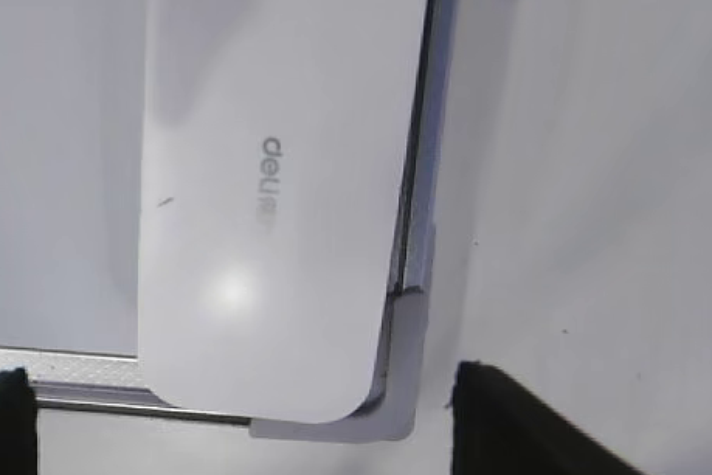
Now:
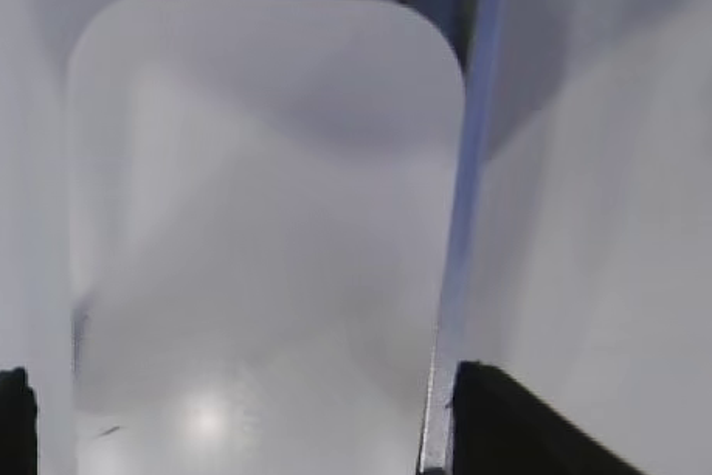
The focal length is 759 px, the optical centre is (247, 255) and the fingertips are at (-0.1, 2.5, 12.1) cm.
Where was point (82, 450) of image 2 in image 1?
[144, 220]
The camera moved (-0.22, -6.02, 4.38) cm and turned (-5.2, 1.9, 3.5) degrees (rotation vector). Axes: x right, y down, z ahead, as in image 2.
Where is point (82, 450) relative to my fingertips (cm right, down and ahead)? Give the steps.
Match in image 1: (144, 220)
Lens distortion: small
Corrected for the turn = (144, 220) rotated by (5.2, -1.9, -3.5) degrees = (113, 157)
Shift in y = 157 − 450 = -293 px
Pixels from centre = 157 − 255 = -98 px
Depth = (focal length × move down − pixels from centre × move ahead) ÷ shift = (759 × (-6.02) − (-98) × 4.38) ÷ (-293) = (-4569.18 − (-429.24)) ÷ (-293) = -4139.94 ÷ (-293) = 14.1 cm
Right of the camera = (x − centre x) × depth ÷ focal length = (82 − 247) × 14.1 ÷ 759 = -3.1 cm
Down from the camera = (y − centre y) × depth ÷ focal length = (450 − 255) × 14.1 ÷ 759 = 3.6 cm
Offset = (right, down, depth) − fingertips = (-3.1, 3.6, 14.1) − (-0.1, 2.5, 12.1) = (-3.0, 1.1, 2.0) cm
Would closing now pinch that exact spot? no
